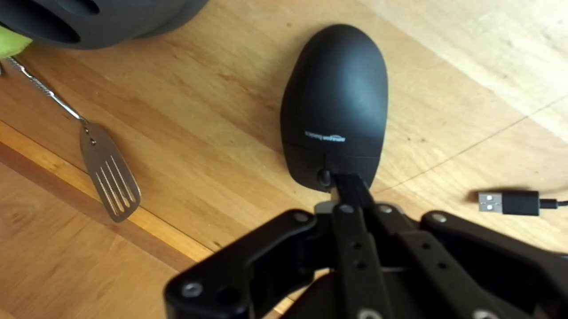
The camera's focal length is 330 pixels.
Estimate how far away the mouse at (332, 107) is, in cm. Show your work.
Physical size: about 5.7 cm
Endpoints: (281, 102), (386, 113)
Apparent size = sqrt((386 - 281)^2 + (113 - 102)^2) = 106 px
Depth = focal length * physical size / apparent size = 330 * 5.7 / 106 = 17.7 cm
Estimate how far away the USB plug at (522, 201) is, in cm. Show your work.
Physical size: about 1.4 cm
Endpoints: (522, 215), (523, 190)
Apparent size = sqrt((523 - 522)^2 + (215 - 190)^2) = 25 px
Depth = focal length * physical size / apparent size = 330 * 1.4 / 25 = 18.5 cm
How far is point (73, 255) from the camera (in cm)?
31.7
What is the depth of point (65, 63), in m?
0.25
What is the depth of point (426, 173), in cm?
20.5
